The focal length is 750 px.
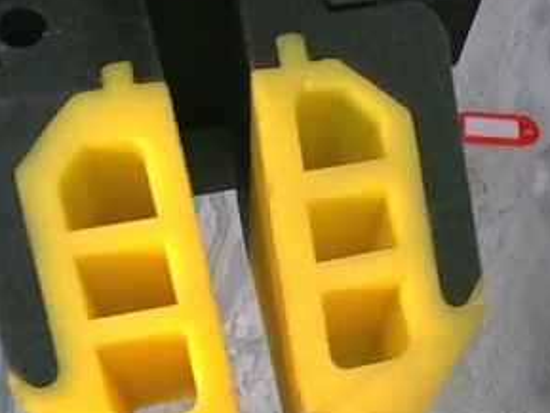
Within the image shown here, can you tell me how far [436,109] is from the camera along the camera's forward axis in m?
0.10

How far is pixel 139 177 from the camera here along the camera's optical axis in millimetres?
97

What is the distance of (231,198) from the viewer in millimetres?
401

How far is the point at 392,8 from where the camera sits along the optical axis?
99 millimetres

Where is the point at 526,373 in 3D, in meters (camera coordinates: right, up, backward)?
(0.112, -0.075, -0.322)

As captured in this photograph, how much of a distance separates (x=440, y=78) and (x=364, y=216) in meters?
0.02

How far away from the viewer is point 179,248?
9.1 cm

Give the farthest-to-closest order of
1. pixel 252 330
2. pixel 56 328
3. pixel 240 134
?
pixel 252 330 > pixel 240 134 > pixel 56 328

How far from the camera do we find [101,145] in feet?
0.30

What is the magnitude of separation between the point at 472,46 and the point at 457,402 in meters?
0.25

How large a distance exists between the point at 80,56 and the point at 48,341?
0.116 feet

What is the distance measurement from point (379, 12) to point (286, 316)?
4.1cm

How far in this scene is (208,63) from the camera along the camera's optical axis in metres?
0.12

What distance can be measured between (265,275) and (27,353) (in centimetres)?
3.9

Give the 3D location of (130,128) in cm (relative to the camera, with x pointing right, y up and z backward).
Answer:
(-1.7, 0.9, -9.2)

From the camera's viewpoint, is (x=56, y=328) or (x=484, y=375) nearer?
(x=56, y=328)

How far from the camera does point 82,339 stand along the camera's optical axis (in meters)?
0.09

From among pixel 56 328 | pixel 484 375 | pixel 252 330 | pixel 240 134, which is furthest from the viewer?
pixel 252 330

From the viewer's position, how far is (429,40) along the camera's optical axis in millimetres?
99

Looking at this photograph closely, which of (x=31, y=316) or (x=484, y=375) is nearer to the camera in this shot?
(x=31, y=316)

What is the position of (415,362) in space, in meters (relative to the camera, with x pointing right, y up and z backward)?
(0.018, -0.020, -0.091)

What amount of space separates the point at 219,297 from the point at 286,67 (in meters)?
0.27

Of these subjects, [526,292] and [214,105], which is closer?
[214,105]
